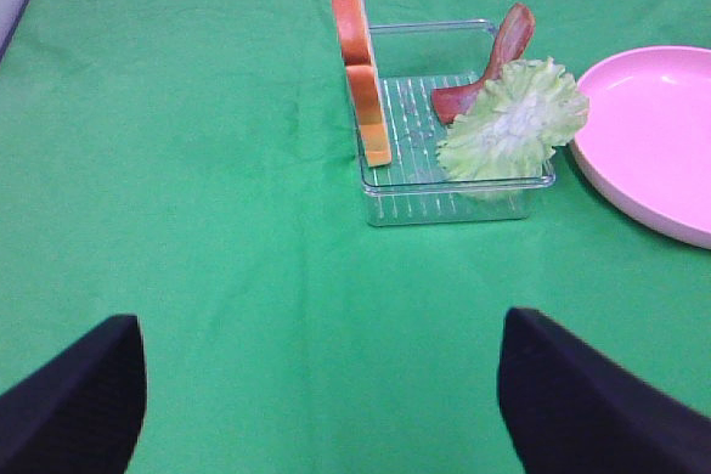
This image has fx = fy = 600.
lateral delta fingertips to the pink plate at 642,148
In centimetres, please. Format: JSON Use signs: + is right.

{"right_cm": 26.2}

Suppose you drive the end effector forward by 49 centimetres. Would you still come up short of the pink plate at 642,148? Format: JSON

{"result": false}

